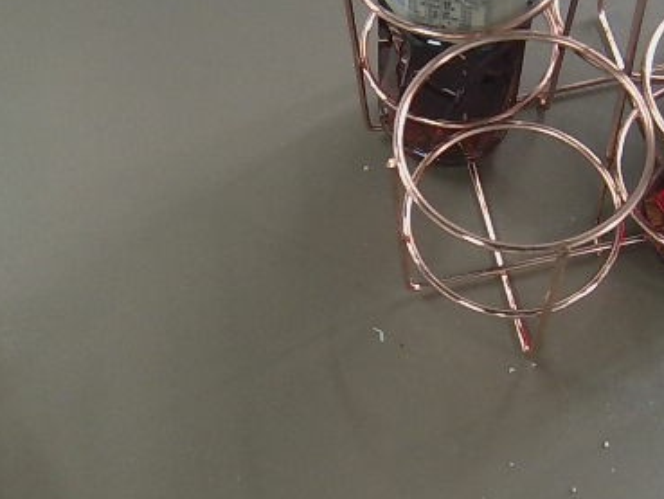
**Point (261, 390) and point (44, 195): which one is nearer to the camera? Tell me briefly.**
Looks like point (261, 390).

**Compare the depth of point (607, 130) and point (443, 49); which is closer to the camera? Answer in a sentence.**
The nearer one is point (443, 49).

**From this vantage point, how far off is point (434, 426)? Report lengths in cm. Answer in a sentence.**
The depth is 35.2 centimeters.

